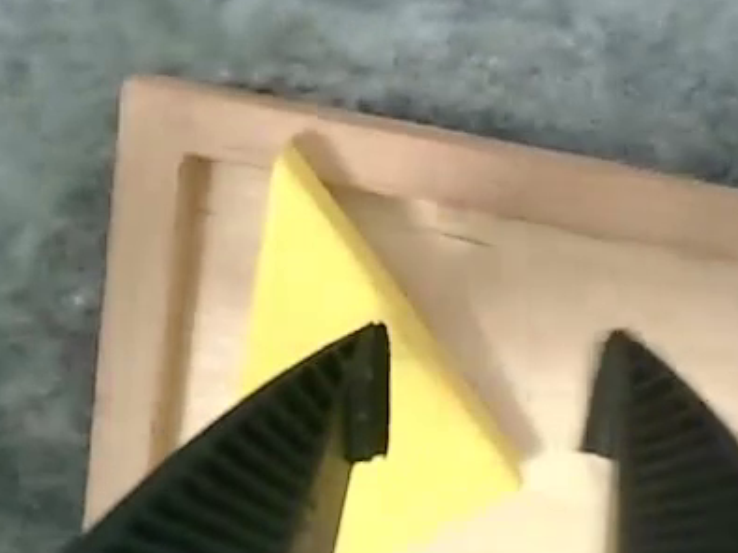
For the yellow triangle at <316, 288> versus the surface at <234, 522>, the deeper object is the yellow triangle at <316, 288>.
For the surface at <105, 438> versus the surface at <385, 180>, the deeper object is the surface at <105, 438>.
For the wooden tray at <587, 195> versus the surface at <581, 516>, the deeper object is the surface at <581, 516>.
The depth of the surface at <600, 118> is 12.9 cm.
The surface at <28, 81> lies at roughly 14.1 cm from the camera.
The surface at <716, 49> is at a depth of 12.3 cm.
The straight-line distance between the yellow triangle at <316, 288> and the wooden tray at <587, 195> is 4.3 cm.
